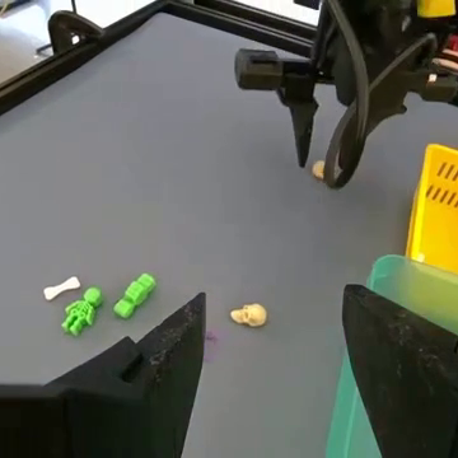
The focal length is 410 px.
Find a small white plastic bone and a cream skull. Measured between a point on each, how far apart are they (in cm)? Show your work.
Small white plastic bone: pixel (52, 291), depth ≈ 29.6 cm
Cream skull: pixel (247, 316), depth ≈ 29.1 cm
Gap in the image plane ≈ 14.1 cm
Depth gap = 29.6 − 29.1 = 0.5 cm
Straight-line distance = √(gap in the image plane² + depth gap²) = √(14.1² + 0.5²) = 14.1 cm
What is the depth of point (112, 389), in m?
0.06
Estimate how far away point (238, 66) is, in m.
0.32
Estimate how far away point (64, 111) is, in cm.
44.2
